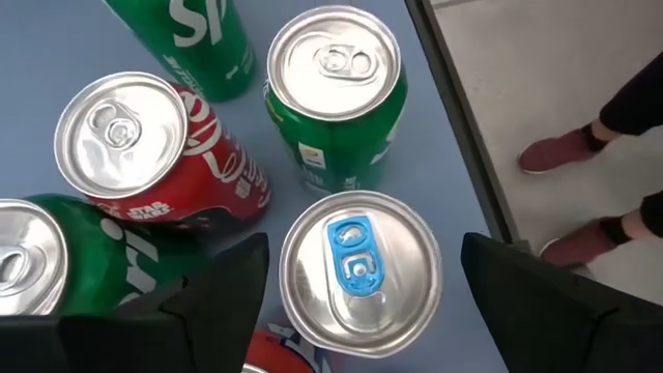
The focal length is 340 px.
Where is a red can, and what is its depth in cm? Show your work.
Position in the image: (150, 156)
Edge pixels: (153, 220), (176, 84)
Size in the image = sqrt((176 - 153)**2 + (220 - 84)**2) = 138 px
True size ~ 5.8 cm
Distance from the camera = focal length * true size / size in the image = 340 * 5.8 / 138 = 14.3 cm
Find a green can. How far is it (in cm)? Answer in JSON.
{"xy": [335, 89], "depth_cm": 13.6}
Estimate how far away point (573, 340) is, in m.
0.063
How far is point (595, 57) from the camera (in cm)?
113.4
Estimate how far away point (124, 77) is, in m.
0.139
